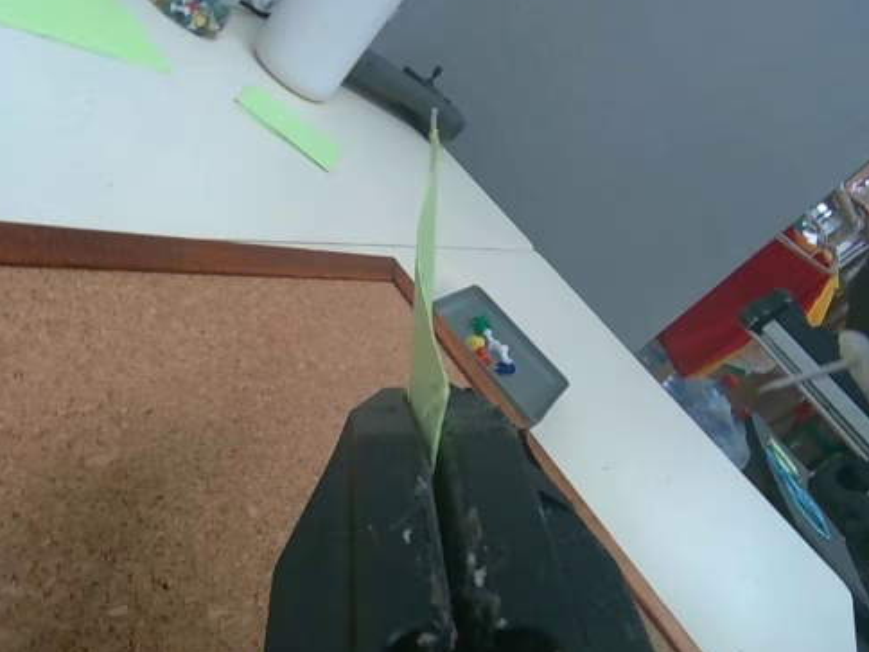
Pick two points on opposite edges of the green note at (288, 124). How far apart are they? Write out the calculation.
True size ≈ 8.1 cm
Edge pixels: (242, 89), (336, 161)
Apparent size = √((336 - 242)² + (161 - 89)²) = 118 px
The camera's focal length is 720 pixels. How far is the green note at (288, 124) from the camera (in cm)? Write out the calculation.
Distance = focal length × true size / apparent size = 720 × 8.1 / 118 = 49.4 cm
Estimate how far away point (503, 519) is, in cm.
6.5
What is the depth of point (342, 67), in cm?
55.3
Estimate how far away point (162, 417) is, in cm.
20.5
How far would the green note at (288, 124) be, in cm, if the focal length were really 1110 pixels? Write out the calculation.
Distance = focal length × true size / apparent size = 1110 × 8.1 / 118 = 76.2 cm
